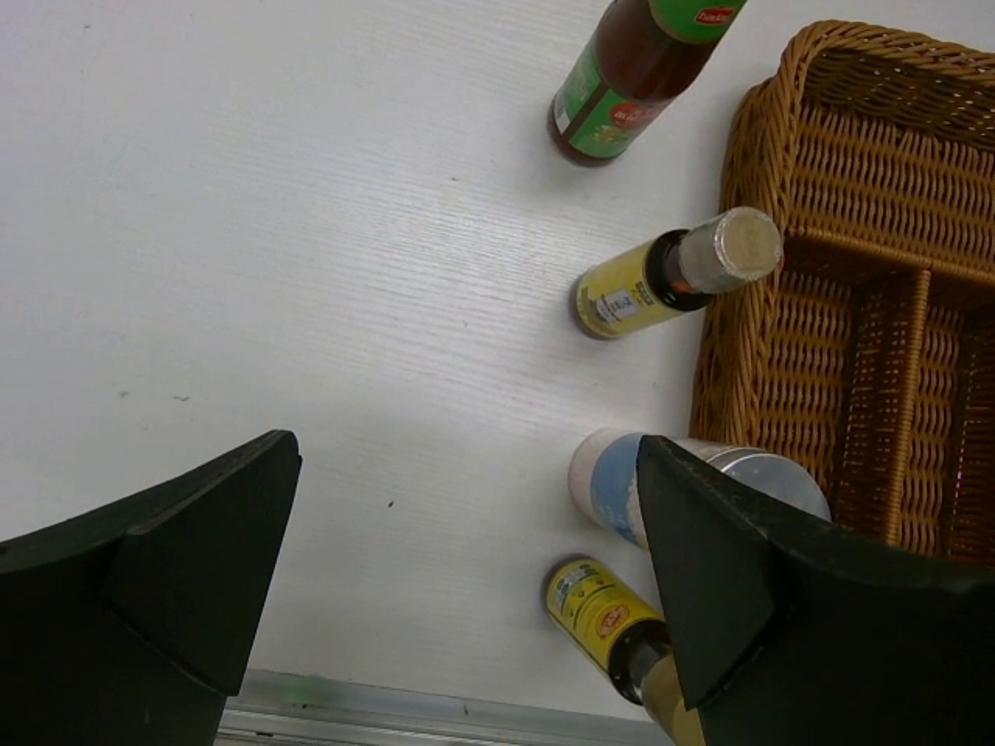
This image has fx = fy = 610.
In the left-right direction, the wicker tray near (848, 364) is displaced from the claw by 23.6 cm right.
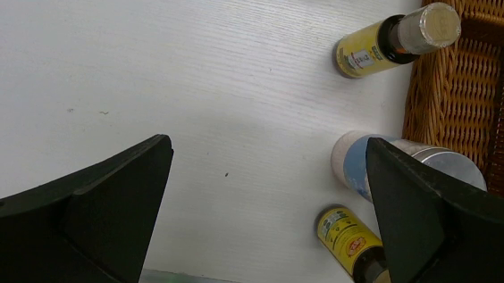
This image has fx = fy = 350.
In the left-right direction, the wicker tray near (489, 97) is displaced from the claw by 23.1 cm right.
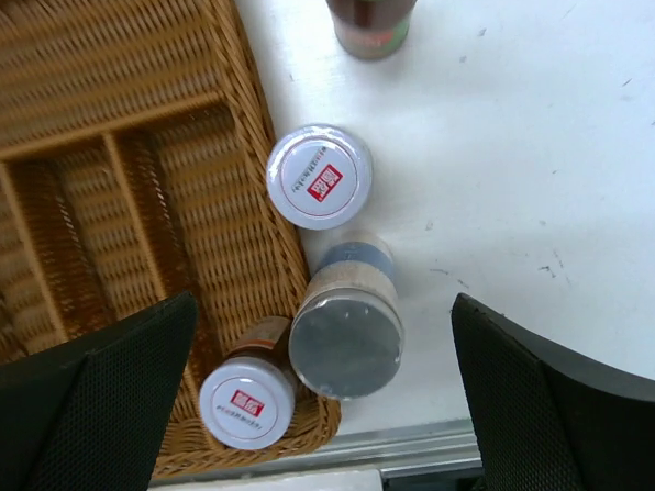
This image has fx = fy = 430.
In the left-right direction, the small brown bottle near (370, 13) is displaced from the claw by 2.0 cm right.
